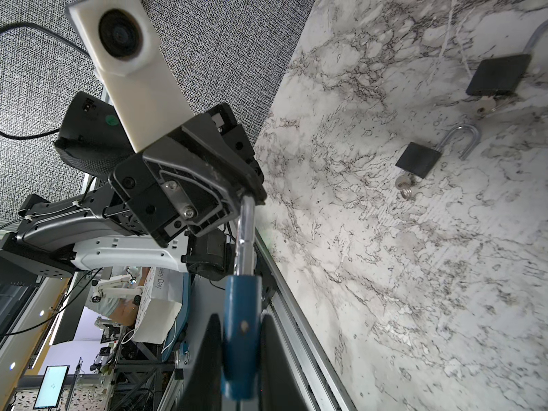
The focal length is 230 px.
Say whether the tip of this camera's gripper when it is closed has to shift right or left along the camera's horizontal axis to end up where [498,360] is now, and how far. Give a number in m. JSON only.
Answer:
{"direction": "right", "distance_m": 0.174}

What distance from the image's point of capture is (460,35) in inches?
10.65

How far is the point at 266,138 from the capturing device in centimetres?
60.4

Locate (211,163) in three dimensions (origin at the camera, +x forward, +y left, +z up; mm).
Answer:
(124, 36, 22)

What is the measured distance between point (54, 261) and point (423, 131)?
1.765ft

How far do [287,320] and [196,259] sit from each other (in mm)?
179

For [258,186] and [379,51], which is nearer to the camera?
[258,186]

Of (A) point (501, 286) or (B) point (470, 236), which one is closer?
(A) point (501, 286)

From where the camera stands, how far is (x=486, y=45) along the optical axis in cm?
24.9

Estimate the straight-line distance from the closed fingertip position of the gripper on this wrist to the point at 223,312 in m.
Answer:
0.52

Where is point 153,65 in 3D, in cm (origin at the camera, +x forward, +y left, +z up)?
(12.9, 7.3, 7.9)

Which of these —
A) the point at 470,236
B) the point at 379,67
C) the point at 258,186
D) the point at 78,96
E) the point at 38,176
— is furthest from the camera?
the point at 38,176

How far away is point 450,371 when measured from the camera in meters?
0.21

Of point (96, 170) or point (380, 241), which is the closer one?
point (96, 170)

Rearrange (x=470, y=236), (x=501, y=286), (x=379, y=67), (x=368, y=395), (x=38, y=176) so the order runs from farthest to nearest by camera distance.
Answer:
(x=38, y=176) > (x=379, y=67) > (x=368, y=395) > (x=470, y=236) > (x=501, y=286)

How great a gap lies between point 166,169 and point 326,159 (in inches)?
12.37

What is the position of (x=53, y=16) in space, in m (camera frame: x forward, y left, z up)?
(0.425, 0.476, 0.384)

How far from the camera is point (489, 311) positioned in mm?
203

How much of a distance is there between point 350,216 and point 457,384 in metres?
0.17

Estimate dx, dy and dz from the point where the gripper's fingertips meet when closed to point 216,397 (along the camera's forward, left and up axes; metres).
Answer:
(-0.037, 0.001, 0.002)

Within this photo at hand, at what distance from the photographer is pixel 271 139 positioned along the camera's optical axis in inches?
22.74

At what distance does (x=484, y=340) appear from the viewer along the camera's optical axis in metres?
0.20

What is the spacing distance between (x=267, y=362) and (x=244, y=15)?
725 mm

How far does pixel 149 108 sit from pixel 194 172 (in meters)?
0.07

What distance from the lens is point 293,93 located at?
544 millimetres

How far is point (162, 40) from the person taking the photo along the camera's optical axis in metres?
0.53

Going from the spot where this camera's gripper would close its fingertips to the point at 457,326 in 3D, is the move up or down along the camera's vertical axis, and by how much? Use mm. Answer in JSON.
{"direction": "down", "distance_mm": 46}
